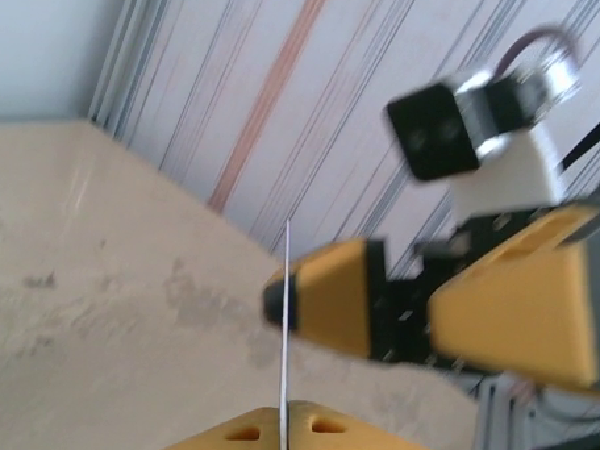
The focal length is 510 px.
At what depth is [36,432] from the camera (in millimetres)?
339

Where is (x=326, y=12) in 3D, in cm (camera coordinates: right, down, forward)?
(3.6, -28.8, 70.4)

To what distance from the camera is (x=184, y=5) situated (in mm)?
779

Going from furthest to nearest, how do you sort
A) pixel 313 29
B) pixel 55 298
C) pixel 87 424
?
pixel 313 29, pixel 55 298, pixel 87 424

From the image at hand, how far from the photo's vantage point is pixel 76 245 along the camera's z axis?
53.0 centimetres

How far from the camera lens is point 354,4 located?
0.689 metres

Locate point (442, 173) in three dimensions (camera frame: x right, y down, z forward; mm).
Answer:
(62, -23, 227)

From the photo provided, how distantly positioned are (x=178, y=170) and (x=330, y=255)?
650 millimetres

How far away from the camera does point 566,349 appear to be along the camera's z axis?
12.7 cm

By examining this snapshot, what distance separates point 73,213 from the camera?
22.61 inches

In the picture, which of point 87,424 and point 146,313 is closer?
point 87,424

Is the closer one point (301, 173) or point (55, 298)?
point (55, 298)

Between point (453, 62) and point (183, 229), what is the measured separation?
15.89 inches

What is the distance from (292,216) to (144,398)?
418mm

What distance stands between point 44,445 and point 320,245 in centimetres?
49.8

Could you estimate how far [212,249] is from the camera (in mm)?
659

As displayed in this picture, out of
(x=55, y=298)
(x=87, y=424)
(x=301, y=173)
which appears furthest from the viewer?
(x=301, y=173)

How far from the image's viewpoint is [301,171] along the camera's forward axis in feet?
2.498

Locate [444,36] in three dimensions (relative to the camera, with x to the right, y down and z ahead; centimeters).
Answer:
(18.1, -23.7, 65.7)

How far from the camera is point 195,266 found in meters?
0.604

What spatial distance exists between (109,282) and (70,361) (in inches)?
4.60

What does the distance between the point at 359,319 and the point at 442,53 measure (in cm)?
52.0
